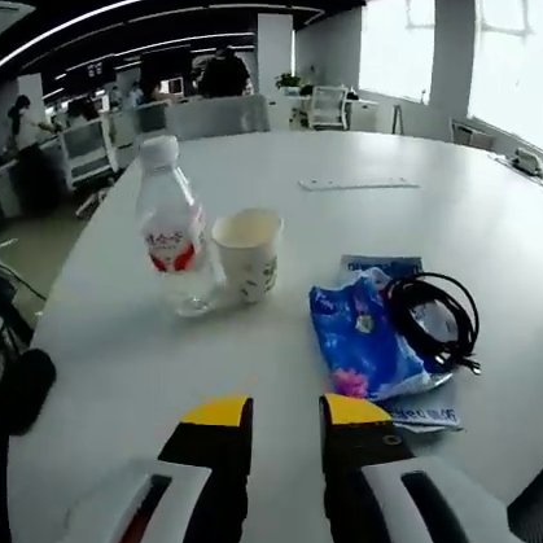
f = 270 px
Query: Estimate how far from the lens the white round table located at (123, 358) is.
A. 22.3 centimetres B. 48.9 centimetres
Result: A.
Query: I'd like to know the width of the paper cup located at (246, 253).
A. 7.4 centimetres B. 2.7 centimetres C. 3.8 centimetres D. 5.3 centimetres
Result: D.
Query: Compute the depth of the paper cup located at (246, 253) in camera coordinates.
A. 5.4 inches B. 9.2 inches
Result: B.
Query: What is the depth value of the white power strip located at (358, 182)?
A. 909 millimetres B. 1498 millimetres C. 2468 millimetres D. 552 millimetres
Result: D.
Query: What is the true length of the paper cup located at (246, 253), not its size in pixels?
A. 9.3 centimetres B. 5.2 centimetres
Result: A.
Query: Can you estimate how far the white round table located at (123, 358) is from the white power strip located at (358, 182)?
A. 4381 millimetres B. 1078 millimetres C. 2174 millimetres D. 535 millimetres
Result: D.
